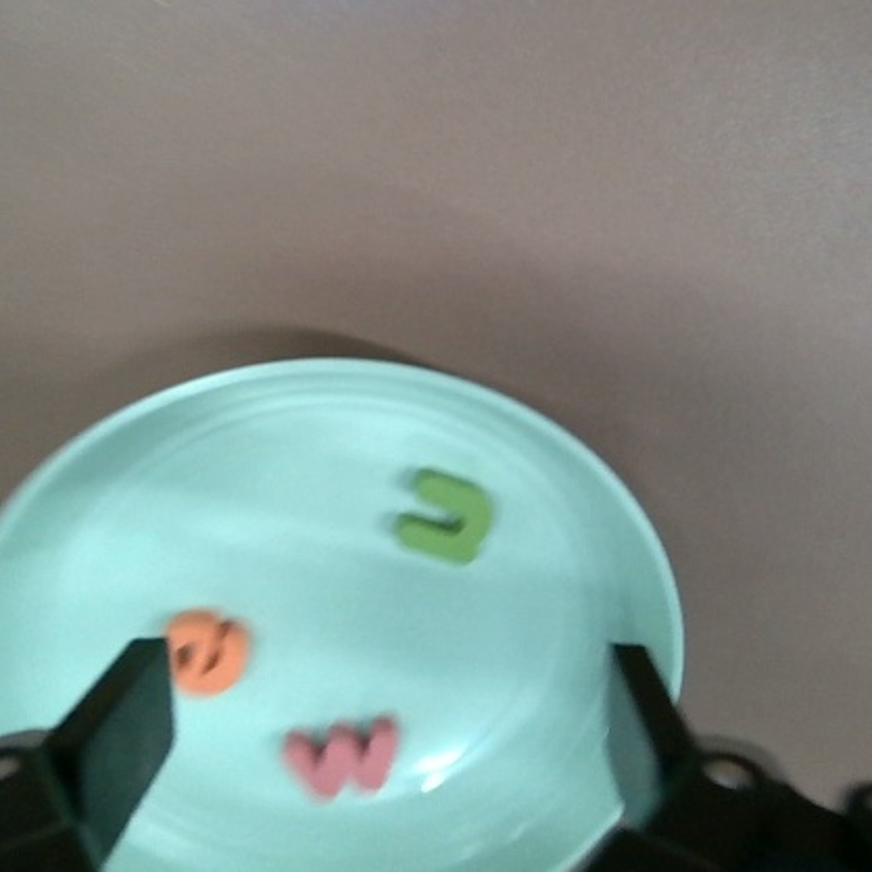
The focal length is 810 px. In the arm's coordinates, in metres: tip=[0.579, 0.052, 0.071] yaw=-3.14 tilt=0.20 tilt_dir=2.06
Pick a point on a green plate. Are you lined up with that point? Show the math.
Green plate: pixel (455, 610)
Where the gripper would land: (385, 516)
Gap right in the picture ≈ 0.020 m
Gap up in the picture ≈ -0.033 m
Picture right, in the arm's axes = (cos(yaw), sin(yaw)) = (cos(-3.14), sin(-3.14)) = (-1.000, -0.002)
Picture up, in the arm's axes = (-sin(yaw), cos(yaw)) = (0.002, -1.000)
Move = gap right · picture right + gap up · picture up = 0.020 · (-1.000, -0.002) + (-0.033) · (0.002, -1.000) = (-0.020, 0.033) m
Goal = tip + move = (0.579, 0.052) + (-0.020, 0.033) = (0.559, 0.085) m
Length of the move = √((-0.020)² + 0.033²) = 0.039 m
Lined up (within 0.02 m)? 0.039 ≥ 0.02, so no
